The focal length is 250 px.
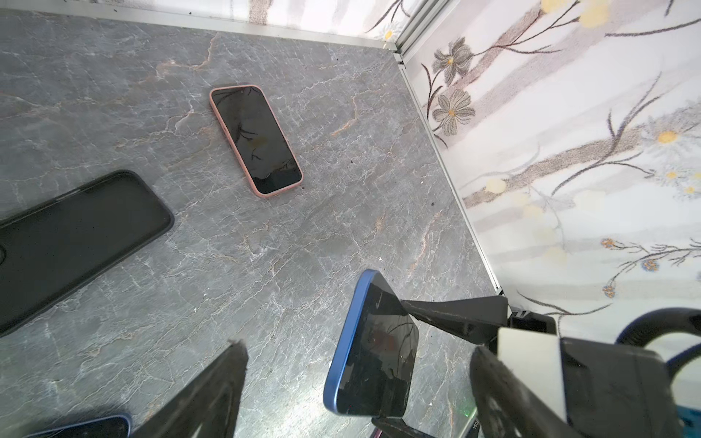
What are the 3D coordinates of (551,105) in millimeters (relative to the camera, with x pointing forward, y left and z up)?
(478, -378, 202)

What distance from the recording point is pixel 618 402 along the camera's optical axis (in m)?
0.073

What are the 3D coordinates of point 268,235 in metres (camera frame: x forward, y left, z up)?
(0.326, 0.120, -0.025)

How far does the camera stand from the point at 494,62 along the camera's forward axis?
1.722 ft

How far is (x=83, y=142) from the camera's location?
9.77 inches

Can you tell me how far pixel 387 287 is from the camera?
16.0 cm

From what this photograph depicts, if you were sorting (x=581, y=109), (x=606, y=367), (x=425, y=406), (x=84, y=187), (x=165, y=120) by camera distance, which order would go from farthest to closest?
(x=581, y=109), (x=425, y=406), (x=165, y=120), (x=84, y=187), (x=606, y=367)

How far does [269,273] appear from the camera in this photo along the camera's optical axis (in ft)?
1.030

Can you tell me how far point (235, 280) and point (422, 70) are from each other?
0.644 metres

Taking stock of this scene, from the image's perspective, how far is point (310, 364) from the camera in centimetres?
31.3

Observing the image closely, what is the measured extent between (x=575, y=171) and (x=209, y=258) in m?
0.646

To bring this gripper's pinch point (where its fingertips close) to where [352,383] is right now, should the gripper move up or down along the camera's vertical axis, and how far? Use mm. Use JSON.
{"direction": "down", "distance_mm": 29}

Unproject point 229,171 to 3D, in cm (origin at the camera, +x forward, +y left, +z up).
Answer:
(31.9, 16.9, 5.4)

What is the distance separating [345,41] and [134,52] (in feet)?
1.210

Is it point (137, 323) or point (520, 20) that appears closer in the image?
point (137, 323)

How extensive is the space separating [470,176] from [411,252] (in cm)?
30.6

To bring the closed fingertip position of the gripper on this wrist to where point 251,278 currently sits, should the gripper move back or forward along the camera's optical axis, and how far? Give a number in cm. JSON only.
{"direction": "forward", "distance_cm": 20.7}

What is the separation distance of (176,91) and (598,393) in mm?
433

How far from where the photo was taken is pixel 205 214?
29.1 cm

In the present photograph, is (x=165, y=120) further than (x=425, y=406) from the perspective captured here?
No

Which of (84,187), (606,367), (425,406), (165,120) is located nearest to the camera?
(606,367)

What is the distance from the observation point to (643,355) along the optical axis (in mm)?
76

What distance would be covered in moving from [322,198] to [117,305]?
9.96 inches

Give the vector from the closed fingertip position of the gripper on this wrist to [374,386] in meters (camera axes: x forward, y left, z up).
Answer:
(0.053, -0.010, -0.045)

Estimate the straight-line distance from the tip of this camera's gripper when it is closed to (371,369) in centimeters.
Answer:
6.1

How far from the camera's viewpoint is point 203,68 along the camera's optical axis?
33.4 cm
